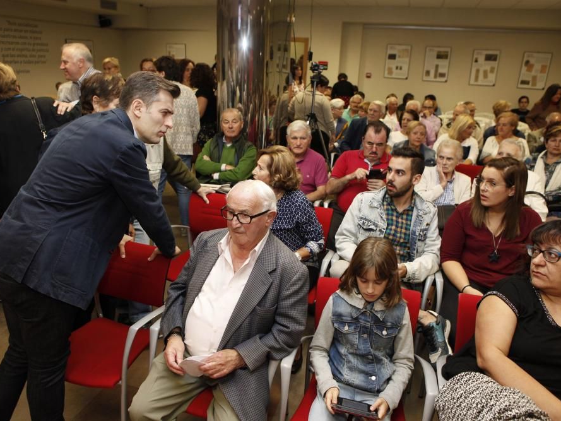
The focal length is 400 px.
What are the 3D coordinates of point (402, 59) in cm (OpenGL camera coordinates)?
(312, 387, -1019)

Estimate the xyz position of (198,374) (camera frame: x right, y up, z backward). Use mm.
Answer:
(-324, -647, -1557)

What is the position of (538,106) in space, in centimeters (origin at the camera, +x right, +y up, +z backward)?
(464, 187, -716)

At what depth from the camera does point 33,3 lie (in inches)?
333

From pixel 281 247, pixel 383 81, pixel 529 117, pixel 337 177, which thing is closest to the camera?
pixel 281 247

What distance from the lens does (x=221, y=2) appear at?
3539 millimetres

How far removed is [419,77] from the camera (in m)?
10.2

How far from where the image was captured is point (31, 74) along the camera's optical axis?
9.00 metres

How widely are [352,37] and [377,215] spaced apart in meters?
9.01

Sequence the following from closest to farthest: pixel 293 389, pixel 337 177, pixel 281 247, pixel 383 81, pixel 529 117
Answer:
pixel 281 247, pixel 293 389, pixel 337 177, pixel 529 117, pixel 383 81

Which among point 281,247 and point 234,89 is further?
point 234,89

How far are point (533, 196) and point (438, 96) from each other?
803cm

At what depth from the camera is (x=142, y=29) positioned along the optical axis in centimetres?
1172

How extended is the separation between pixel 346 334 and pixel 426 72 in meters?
10.0

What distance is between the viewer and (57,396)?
5.43 feet

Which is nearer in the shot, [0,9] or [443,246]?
[443,246]

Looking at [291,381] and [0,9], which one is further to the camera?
[0,9]

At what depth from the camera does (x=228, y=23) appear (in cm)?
355

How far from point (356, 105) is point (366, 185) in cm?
369

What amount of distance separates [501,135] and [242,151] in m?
3.02

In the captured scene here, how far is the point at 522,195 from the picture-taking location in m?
2.24

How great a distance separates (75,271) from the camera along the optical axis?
154 cm

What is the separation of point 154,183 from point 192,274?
1.08m
